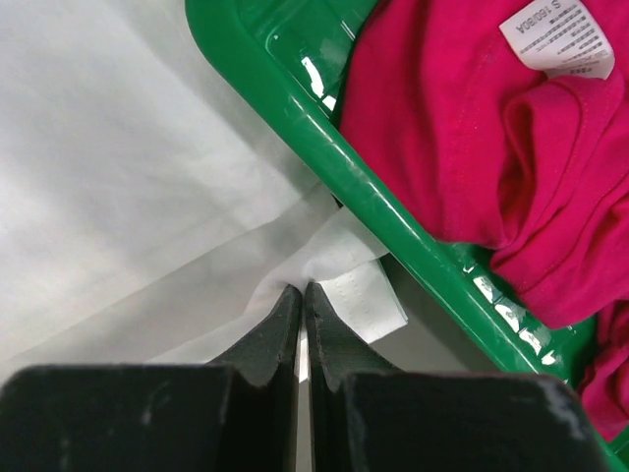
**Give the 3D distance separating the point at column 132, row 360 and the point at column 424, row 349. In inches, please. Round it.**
6

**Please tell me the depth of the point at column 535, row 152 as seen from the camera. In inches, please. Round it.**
6

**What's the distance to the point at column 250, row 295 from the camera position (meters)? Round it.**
0.17

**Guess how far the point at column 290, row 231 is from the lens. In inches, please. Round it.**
6

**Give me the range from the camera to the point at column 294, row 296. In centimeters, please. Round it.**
13

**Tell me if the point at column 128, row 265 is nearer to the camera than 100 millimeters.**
no

